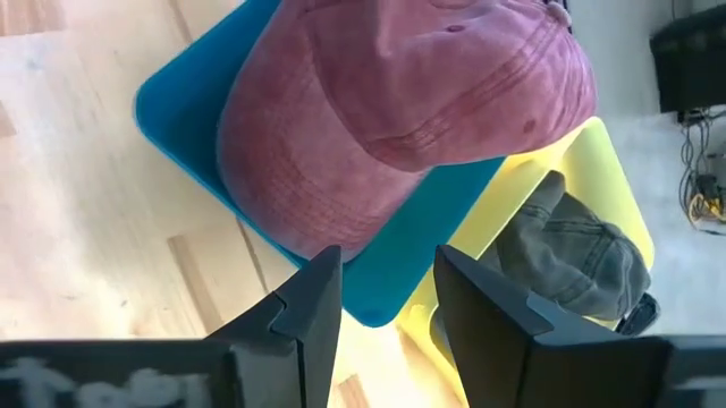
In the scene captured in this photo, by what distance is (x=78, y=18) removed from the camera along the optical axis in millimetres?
206

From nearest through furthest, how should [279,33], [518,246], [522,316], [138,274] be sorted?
[522,316] < [279,33] < [138,274] < [518,246]

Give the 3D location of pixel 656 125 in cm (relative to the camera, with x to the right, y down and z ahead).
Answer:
(168.9, -46.2, 209.3)

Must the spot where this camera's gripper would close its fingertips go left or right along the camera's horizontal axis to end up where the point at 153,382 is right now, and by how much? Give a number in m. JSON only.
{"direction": "left", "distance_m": 0.031}

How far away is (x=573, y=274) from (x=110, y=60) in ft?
1.189

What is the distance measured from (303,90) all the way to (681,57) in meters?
2.543

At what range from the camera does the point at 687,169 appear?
7.503ft

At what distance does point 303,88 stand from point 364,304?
5.28 inches

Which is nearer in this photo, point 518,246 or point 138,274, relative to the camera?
point 138,274

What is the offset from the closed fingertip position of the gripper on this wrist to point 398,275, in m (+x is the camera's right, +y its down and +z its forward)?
(0.014, 0.028, 0.135)

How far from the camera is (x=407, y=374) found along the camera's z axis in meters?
0.322

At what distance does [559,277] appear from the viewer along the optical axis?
30.1 cm

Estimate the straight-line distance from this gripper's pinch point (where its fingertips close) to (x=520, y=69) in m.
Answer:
0.109

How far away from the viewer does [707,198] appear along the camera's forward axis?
7.737 ft

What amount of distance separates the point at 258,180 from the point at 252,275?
85mm

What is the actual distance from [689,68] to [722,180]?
898 millimetres

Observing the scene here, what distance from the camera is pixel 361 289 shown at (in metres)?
0.240

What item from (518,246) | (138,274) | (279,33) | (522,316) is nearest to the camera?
(522,316)

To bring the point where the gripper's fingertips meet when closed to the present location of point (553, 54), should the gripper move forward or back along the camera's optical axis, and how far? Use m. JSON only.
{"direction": "forward", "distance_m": 0.051}

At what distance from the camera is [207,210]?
241mm

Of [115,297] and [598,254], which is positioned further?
[598,254]

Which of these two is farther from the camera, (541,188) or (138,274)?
(541,188)

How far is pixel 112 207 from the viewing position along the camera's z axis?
21.6 centimetres

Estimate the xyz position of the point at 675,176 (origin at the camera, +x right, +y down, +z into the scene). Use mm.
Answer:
(1911, -179, 2222)

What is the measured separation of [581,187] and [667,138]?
2.426 metres

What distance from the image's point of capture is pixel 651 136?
81.87 inches

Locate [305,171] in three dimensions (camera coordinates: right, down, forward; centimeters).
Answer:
(-3.1, -1.9, 20.2)
